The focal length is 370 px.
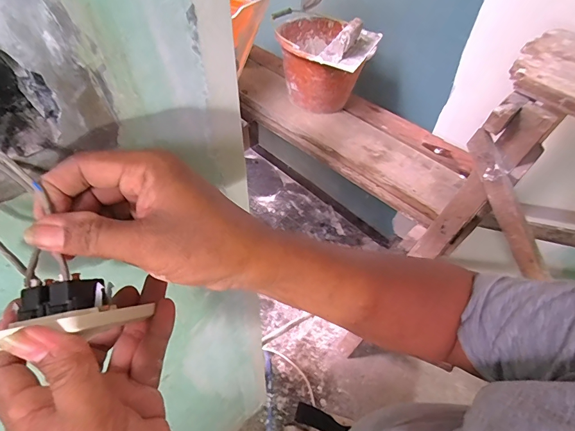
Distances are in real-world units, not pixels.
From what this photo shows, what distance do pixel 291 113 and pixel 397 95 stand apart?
2.434 feet

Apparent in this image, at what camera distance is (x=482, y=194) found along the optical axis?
0.76 m

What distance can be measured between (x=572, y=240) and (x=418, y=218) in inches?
16.78

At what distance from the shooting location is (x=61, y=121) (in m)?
0.23

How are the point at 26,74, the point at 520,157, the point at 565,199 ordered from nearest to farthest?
the point at 26,74
the point at 520,157
the point at 565,199

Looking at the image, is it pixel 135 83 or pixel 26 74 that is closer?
pixel 26 74

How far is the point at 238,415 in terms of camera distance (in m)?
1.07

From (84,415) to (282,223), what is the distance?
1.78 metres

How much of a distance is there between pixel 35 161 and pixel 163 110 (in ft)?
0.30

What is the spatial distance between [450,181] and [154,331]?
0.93 meters

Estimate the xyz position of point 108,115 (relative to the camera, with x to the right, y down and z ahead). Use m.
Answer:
(-0.122, -0.068, 0.252)

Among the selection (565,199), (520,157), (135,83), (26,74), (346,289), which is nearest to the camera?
(26,74)

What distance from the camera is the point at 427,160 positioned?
1.04m

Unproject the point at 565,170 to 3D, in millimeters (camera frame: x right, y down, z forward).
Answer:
(765, -123, 1016)

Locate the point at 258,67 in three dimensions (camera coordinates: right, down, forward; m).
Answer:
(-0.104, -0.543, 1.351)

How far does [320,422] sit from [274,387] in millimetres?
947

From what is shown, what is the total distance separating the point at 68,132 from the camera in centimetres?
24.1

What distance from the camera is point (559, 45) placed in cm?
71.6

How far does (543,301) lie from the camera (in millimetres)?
272

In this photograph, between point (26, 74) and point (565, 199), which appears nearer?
point (26, 74)

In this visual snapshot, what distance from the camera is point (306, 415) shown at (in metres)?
0.47

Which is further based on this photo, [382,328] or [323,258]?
[382,328]

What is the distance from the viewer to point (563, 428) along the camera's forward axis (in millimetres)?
192
